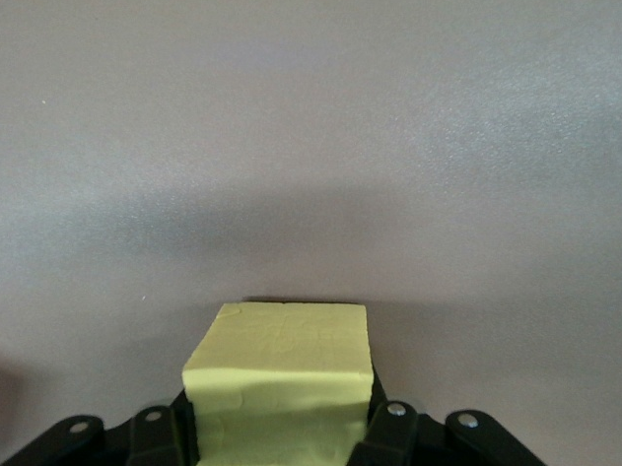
The camera is separated from the yellow block @ 283,374 by 11.4 centimetres.
The spot at 142,177 sits 18.0 centimetres from the camera.
Along the camera's viewing axis, the spot at 120,327 is 19.4 centimetres out.
